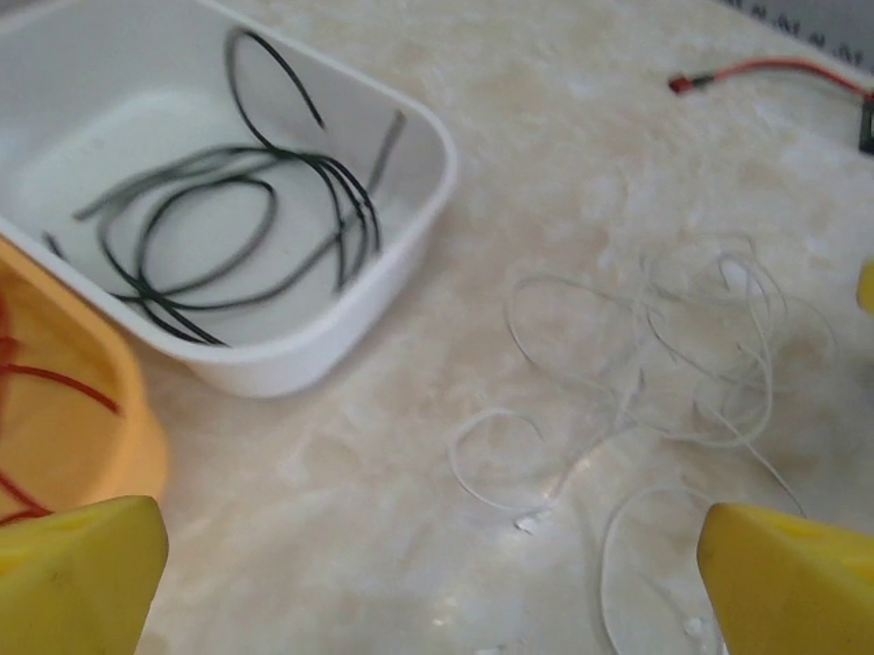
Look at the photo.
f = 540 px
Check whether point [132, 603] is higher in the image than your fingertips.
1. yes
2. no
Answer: 2
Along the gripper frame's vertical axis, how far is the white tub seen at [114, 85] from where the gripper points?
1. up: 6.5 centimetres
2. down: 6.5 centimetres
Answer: 1
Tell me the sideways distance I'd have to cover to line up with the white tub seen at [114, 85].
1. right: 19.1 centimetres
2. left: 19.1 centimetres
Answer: 2
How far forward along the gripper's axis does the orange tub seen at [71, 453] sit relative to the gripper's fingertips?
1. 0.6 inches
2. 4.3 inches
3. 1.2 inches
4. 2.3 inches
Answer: 2
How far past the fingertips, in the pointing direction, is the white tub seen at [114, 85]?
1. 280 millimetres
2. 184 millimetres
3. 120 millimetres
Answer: 1
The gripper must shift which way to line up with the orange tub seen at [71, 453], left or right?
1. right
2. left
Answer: 2
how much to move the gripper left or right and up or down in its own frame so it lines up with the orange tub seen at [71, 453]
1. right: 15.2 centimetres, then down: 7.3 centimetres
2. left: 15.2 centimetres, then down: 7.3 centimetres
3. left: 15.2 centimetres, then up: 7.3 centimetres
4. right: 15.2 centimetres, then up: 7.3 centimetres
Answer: 2
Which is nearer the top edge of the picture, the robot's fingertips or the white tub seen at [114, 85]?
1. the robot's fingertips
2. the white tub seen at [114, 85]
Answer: 2
